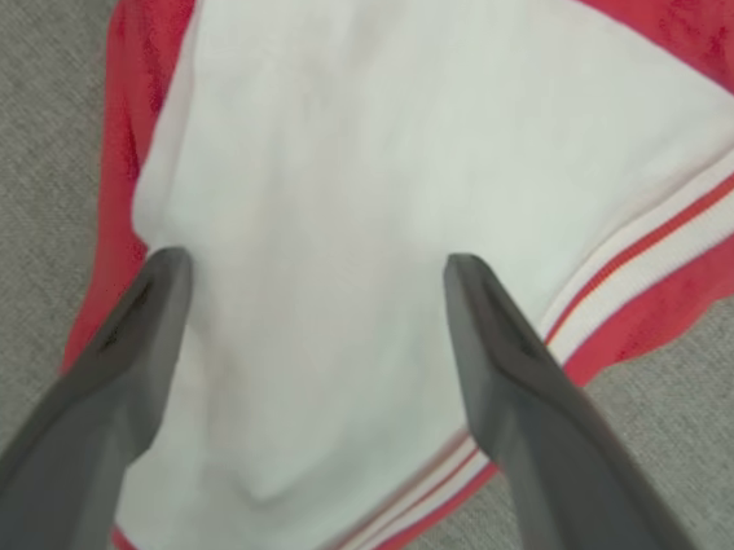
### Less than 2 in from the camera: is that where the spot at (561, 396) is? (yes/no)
No

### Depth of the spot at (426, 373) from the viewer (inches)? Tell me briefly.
5.1 in or so.

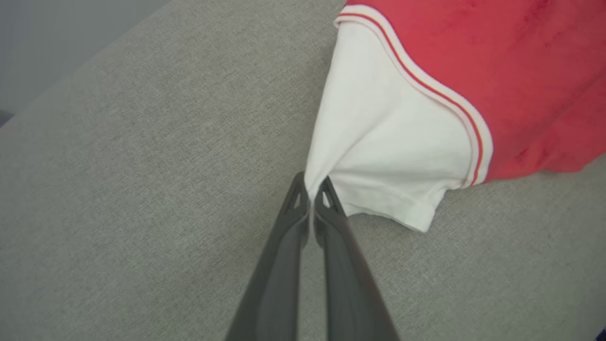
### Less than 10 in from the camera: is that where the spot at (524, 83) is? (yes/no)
Yes

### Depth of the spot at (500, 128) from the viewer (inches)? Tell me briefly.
5.7 in or so.

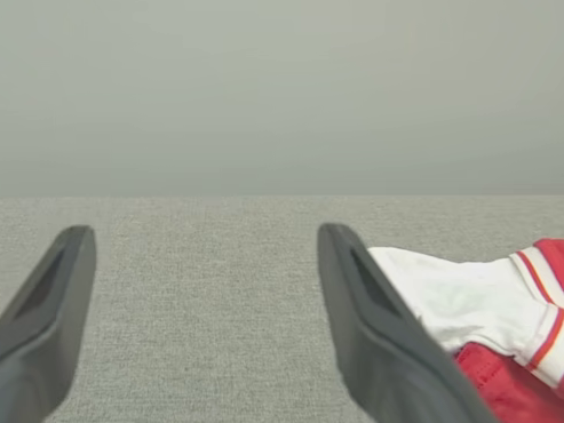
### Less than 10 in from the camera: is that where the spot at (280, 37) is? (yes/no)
No

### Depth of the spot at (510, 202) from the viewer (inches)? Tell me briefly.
20.1 in or so.

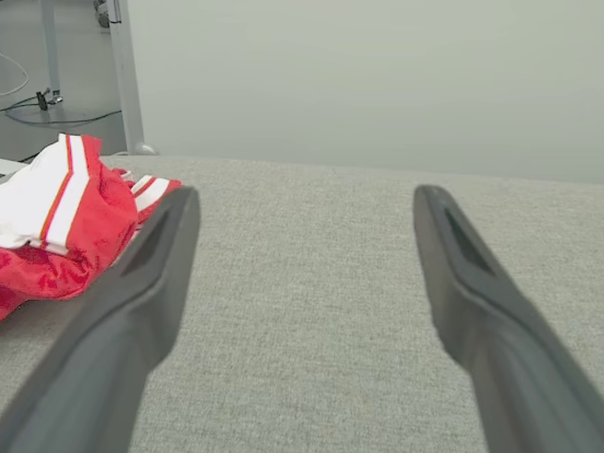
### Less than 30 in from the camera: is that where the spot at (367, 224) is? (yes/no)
Yes

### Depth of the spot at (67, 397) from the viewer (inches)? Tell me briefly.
2.5 in or so.

